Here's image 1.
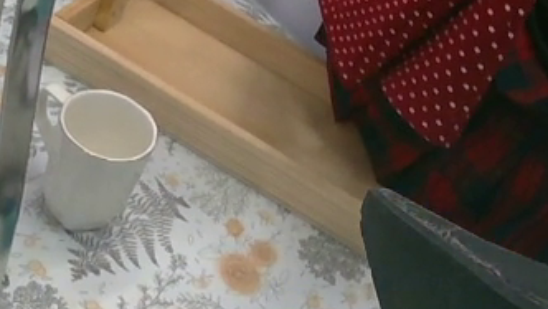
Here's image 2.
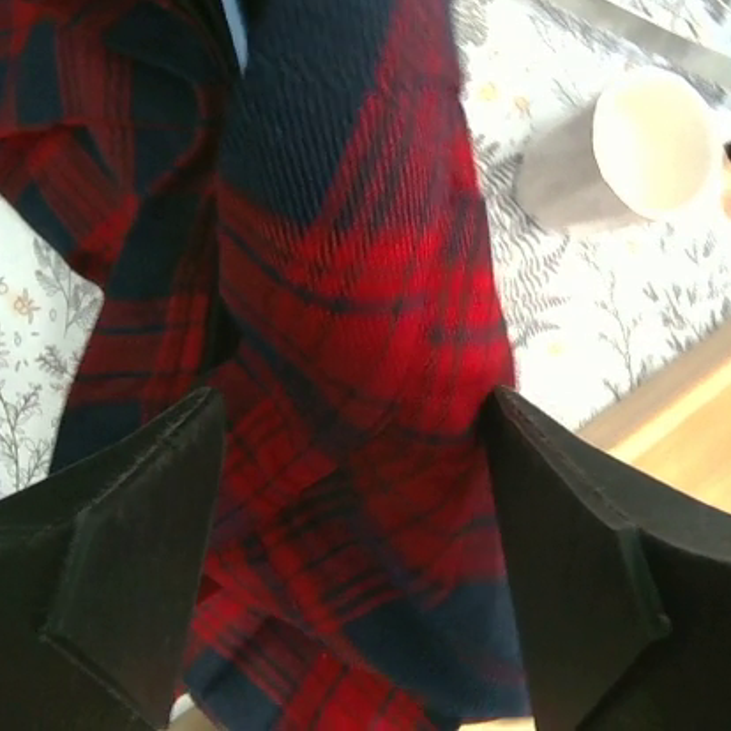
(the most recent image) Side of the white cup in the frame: right.
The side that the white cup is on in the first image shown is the left.
